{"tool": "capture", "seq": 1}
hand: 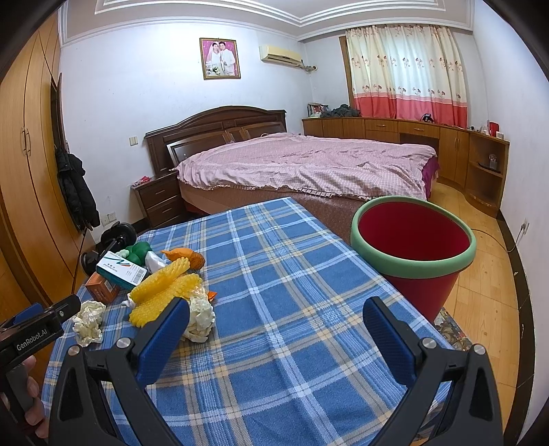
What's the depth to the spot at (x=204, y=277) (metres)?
0.316 m
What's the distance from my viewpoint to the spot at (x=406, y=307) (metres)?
0.204 m
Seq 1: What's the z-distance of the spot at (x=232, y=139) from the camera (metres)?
2.328 m
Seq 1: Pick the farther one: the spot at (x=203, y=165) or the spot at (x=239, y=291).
the spot at (x=203, y=165)
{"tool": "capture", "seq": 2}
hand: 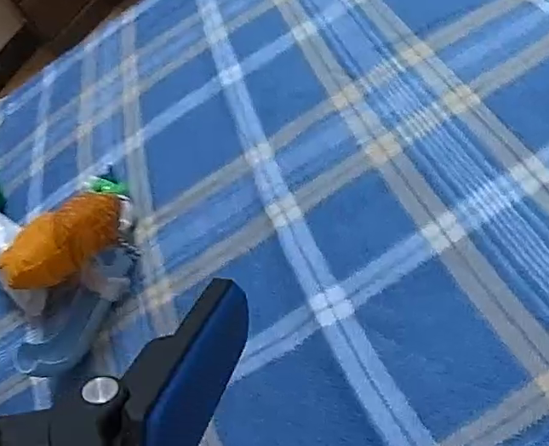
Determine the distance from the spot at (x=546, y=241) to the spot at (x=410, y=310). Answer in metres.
0.051 m
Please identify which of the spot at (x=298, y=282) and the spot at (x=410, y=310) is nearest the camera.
the spot at (x=410, y=310)
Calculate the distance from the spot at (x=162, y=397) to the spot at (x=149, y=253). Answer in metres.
0.160 m
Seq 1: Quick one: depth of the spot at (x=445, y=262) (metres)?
0.213 m
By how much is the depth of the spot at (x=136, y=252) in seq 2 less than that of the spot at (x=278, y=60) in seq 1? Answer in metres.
2.184 m
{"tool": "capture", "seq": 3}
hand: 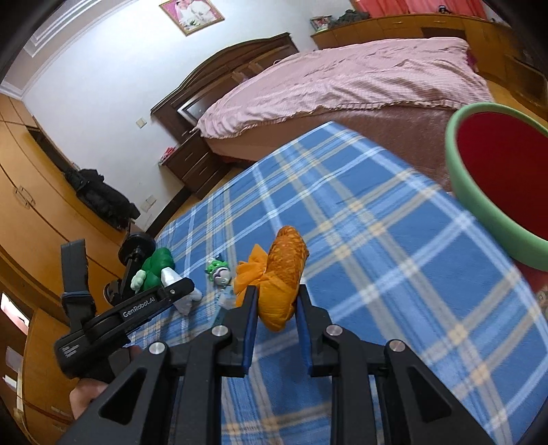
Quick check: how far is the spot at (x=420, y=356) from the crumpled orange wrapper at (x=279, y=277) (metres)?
0.110 m
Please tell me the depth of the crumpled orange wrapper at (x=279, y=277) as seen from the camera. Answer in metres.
0.109 m
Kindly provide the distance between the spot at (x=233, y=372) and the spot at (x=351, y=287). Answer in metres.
0.119 m
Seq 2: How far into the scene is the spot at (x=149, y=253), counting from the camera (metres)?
0.239 m
